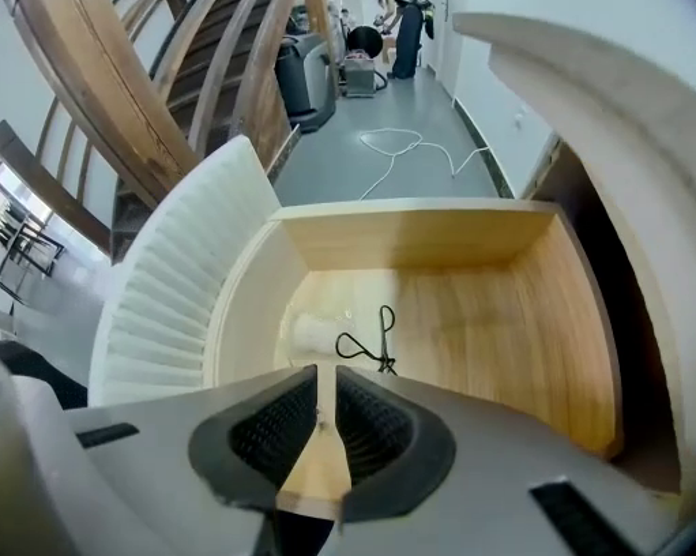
For the log: distance between the drawer @ (466,318) and point (166,201), in cm? Reply in plain English. -> Taking depth into account, the drawer @ (466,318) and point (166,201) are 30.3 cm apart.
For the log: distance between point (481,255) and point (176,221), in cm? Reply in plain English. -> Taking depth into account, point (481,255) and point (176,221) are 29.7 cm apart.
For the log: distance between point (440,101) and point (165,210), in cm? Reply in plain English. -> Taking depth into account, point (440,101) and point (165,210) are 251.3 cm apart.
For the log: distance between point (275,132) and point (364,333), in cm? Reply in plain English. -> Taking depth into account, point (275,132) and point (364,333) are 136.7 cm apart.
